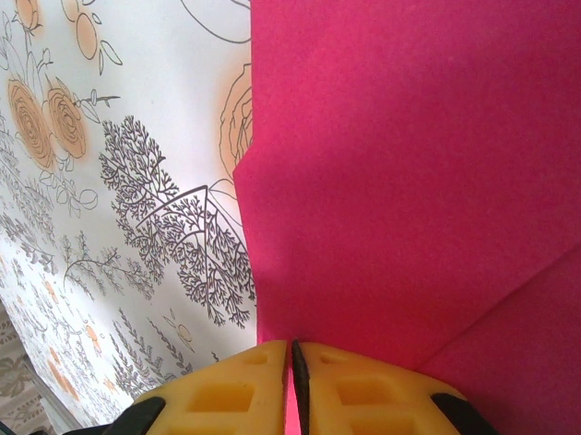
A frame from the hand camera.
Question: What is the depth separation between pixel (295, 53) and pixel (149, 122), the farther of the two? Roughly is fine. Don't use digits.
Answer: four centimetres

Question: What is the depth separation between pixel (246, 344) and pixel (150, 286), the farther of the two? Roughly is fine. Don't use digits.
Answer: three centimetres

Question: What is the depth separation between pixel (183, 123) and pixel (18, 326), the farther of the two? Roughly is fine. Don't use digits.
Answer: thirty-five centimetres

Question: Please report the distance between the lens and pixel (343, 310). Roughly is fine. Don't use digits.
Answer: eight centimetres

